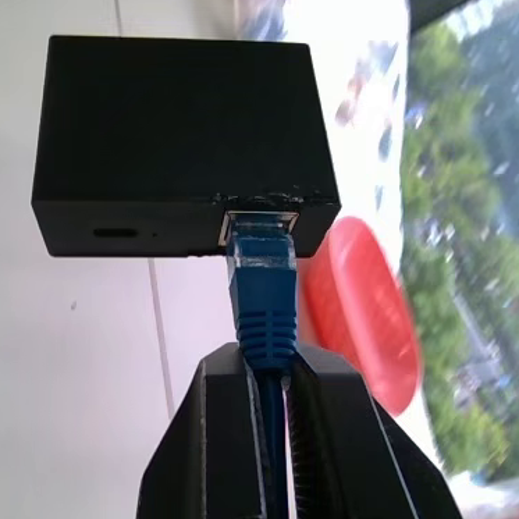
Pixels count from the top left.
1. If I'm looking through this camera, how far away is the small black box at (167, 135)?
4.2 in
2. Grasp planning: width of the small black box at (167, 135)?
2.2 in
